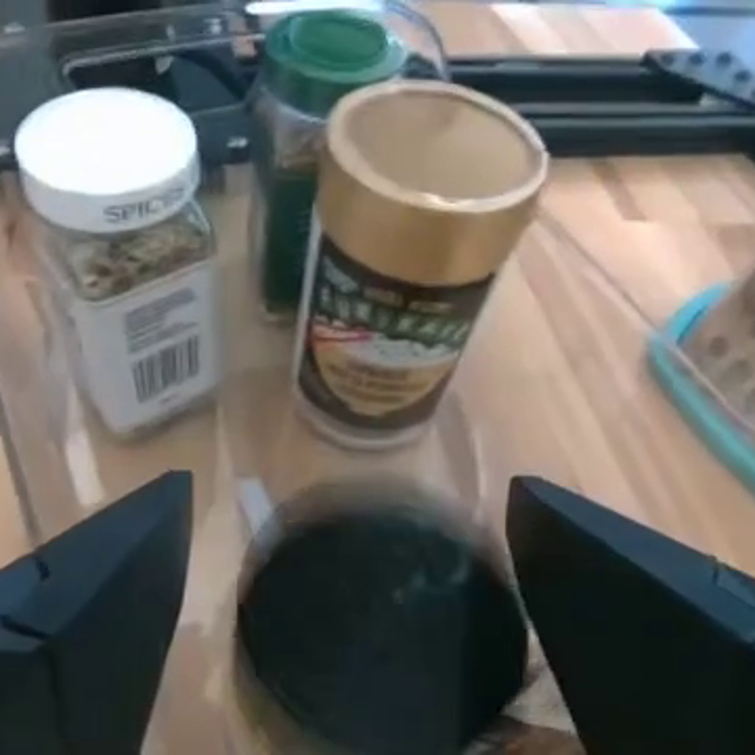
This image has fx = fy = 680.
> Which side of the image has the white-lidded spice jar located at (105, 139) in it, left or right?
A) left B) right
A
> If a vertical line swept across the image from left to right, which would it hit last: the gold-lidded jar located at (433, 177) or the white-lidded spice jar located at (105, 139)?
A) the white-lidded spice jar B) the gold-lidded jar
B
